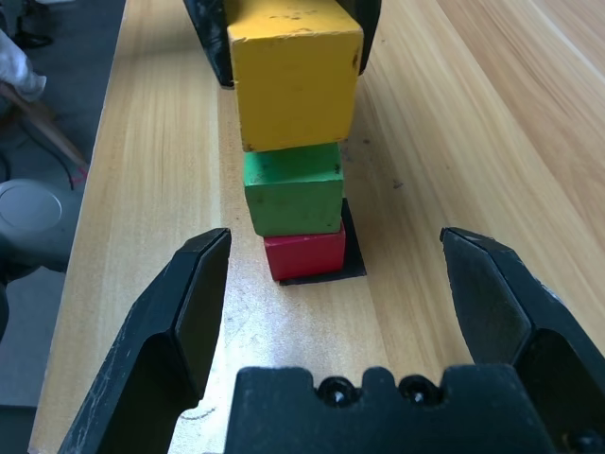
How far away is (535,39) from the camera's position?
0.32 meters

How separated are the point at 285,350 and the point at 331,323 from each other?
0.089 ft

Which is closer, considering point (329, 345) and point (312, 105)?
point (312, 105)

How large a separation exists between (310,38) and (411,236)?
14.2 cm

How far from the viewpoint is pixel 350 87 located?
117mm

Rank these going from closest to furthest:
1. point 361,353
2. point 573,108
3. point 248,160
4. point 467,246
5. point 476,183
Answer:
point 467,246
point 248,160
point 361,353
point 476,183
point 573,108

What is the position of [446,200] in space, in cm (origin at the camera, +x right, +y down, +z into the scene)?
(9.2, -1.7, 23.0)

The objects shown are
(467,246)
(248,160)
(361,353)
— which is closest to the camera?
(467,246)

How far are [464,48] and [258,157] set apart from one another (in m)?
0.26

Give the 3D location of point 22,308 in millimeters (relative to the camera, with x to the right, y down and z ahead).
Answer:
(-742, 219, 988)

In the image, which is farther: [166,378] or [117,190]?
[117,190]

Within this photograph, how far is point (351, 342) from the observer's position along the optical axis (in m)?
0.18

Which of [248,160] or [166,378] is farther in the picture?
[248,160]

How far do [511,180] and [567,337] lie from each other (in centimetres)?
19.0

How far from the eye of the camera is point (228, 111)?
282 mm

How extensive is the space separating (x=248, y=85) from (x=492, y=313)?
93 millimetres

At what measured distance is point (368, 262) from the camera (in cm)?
20.9

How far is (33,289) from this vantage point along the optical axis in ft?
3.35

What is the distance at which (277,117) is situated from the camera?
0.12m

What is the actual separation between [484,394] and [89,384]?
18.3 cm

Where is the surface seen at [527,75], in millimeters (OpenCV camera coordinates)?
(183, -121, 294)

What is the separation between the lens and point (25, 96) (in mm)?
1089

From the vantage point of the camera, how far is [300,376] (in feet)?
0.21
